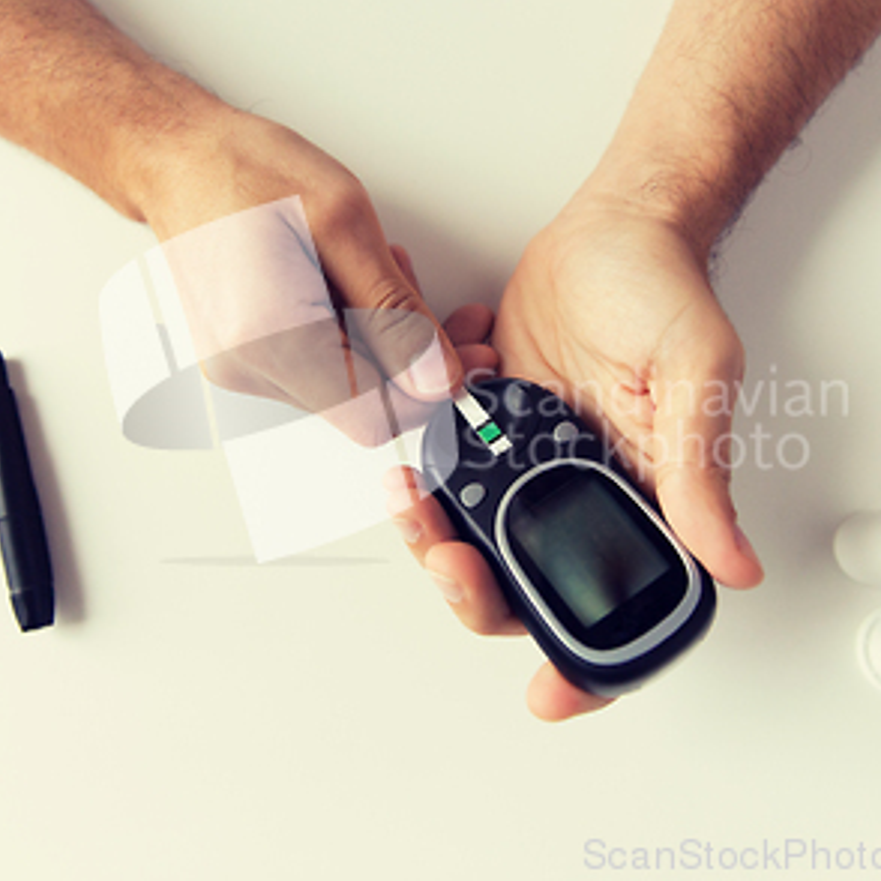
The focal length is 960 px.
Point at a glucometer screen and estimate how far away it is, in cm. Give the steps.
Location: (585, 540)
Opposite edges: (531, 483), (633, 594)
Size in pixels = sqrt((633 - 531)**2 + (594 - 483)**2) = 151 px
Actual size ~ 4.7 cm
Distance = focal length * actual size / size in pixels = 960 * 4.7 / 151 = 29.9 cm
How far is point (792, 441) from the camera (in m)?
0.35
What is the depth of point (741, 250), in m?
0.37
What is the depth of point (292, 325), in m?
0.31
